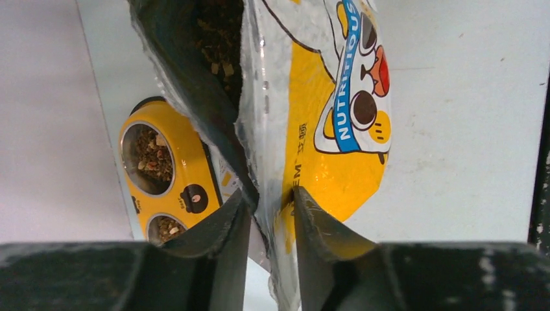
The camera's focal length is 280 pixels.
- Is point (344,194) more in the foreground than point (528,271)?
- no
- Guess how far point (299,47) is from the lens. (in cm) A rough figure will do. Write numbers in words.
- twelve centimetres
- What's the camera depth reading for point (312,57) in cm? A rough figure will do. Write numbers in words.
- thirteen centimetres
- Guess how far point (344,278) is from the lens. (in cm) A rough figure will do. Write numbers in words.
- five centimetres
- Could you estimate how far point (279,102) is from the camera in cm? A rough figure will do. Write numbers in words.
- twelve centimetres
- Point (502,232) and point (344,194): distance in cm? A rough figure will do. Write numbers in words.
- twenty-six centimetres
